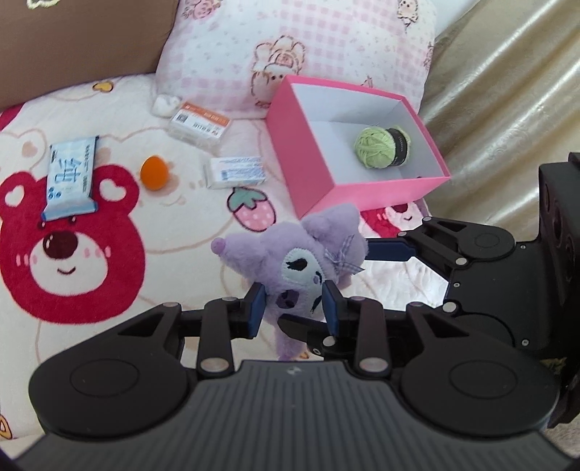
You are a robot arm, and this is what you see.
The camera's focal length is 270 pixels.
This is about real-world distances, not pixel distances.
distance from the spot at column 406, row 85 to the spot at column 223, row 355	0.67 meters
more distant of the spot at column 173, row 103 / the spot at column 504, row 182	The spot at column 504, row 182
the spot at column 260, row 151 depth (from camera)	0.43 meters
